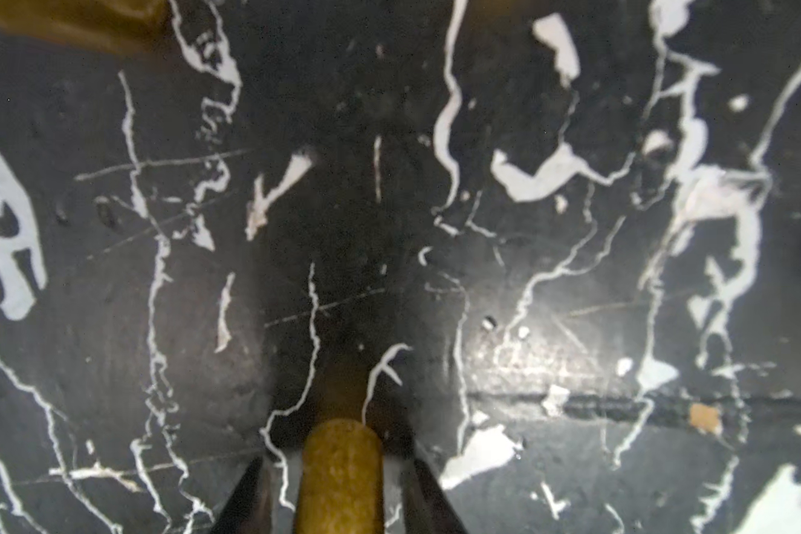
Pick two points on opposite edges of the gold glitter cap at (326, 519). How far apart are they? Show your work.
Real span ≈ 1.8 cm
Edges: (294, 518), (384, 521)
Span in pixels = √((384 − 294)² + (521 − 518)²) = 90 px
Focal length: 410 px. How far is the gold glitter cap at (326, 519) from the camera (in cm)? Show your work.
Distance from the camera = focal length × real span ÷ span in pixels = 410 × 1.8 ÷ 90 = 8.2 cm
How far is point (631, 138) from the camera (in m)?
0.072
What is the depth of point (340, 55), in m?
0.071
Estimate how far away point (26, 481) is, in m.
0.105
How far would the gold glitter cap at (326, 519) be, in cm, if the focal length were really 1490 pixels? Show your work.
Distance from the camera = focal length × real span ÷ span in pixels = 1490 × 1.8 ÷ 90 = 29.8 cm
